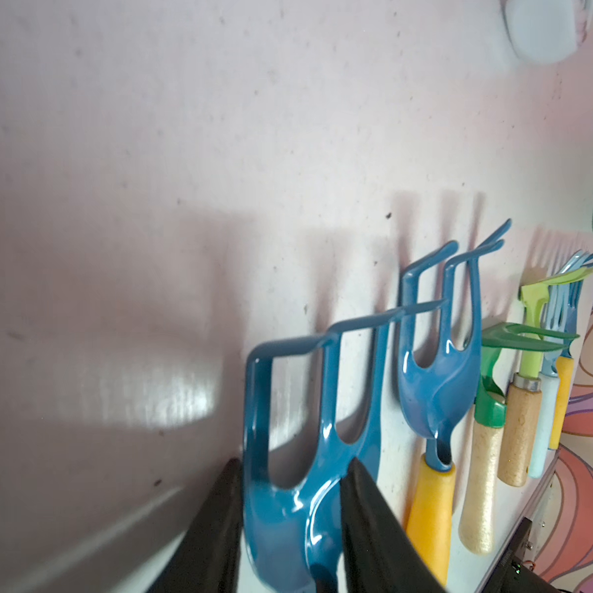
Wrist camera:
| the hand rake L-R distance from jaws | left 0.3 cm |
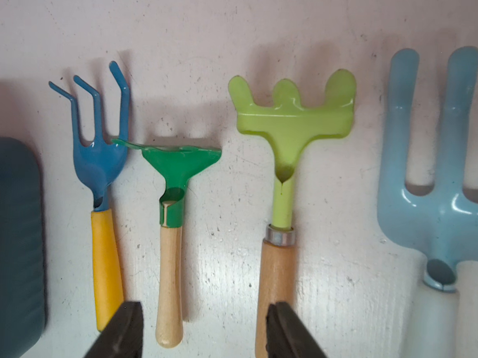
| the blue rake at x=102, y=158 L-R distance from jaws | left 9.8 cm |
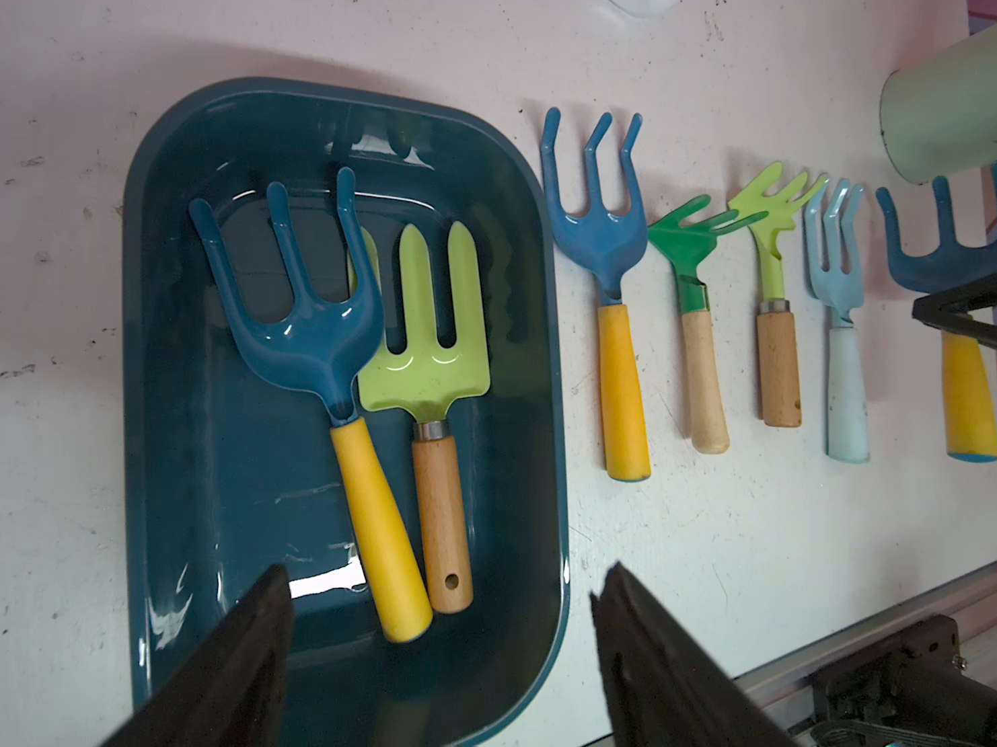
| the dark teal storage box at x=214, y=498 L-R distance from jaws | left 10.4 cm |
